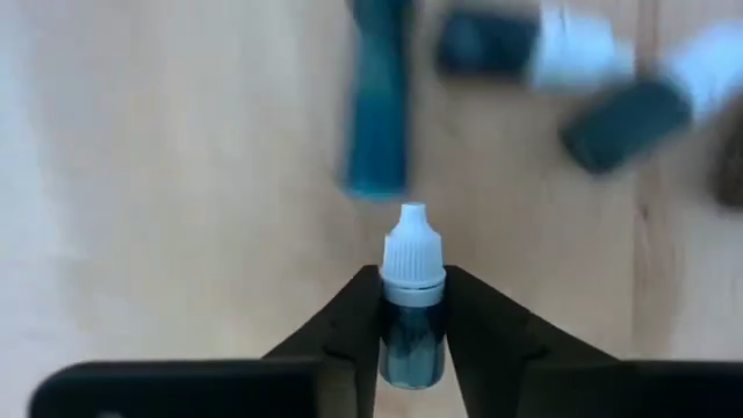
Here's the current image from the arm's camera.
camera-to-white cap located at (x=413, y=273) distance: 9 cm
